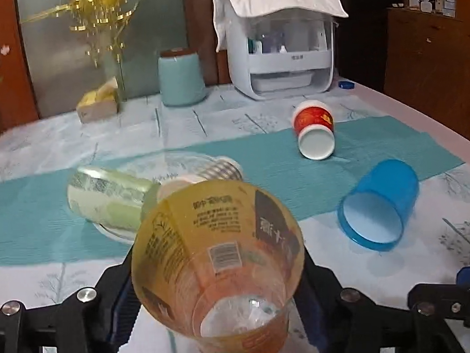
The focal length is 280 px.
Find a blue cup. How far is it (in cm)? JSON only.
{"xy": [374, 213], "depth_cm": 23.9}
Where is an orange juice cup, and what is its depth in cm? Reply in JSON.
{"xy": [218, 253], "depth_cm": 13.4}
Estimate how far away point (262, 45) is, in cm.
58.7
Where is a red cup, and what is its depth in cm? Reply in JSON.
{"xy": [312, 122], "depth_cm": 38.2}
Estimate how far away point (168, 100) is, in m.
0.67
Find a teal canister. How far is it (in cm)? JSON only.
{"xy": [181, 79], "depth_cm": 63.3}
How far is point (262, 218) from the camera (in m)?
0.12
